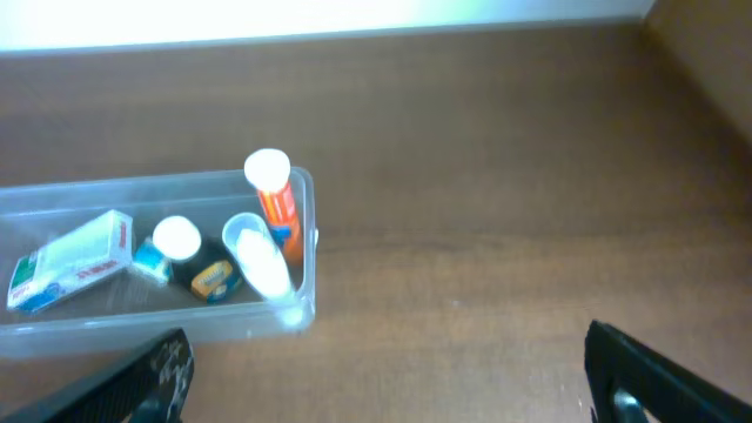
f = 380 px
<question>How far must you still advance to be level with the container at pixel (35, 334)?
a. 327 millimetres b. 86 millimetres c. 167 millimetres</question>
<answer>c.</answer>
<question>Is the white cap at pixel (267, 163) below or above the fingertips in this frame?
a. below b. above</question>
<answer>b.</answer>
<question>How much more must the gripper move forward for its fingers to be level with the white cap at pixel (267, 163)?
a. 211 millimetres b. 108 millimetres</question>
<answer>a.</answer>
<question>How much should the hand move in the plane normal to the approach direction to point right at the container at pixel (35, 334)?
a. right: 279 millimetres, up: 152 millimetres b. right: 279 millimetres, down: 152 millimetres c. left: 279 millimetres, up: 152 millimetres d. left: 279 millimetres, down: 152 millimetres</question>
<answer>d.</answer>
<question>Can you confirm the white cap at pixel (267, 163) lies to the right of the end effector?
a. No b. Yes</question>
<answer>a.</answer>
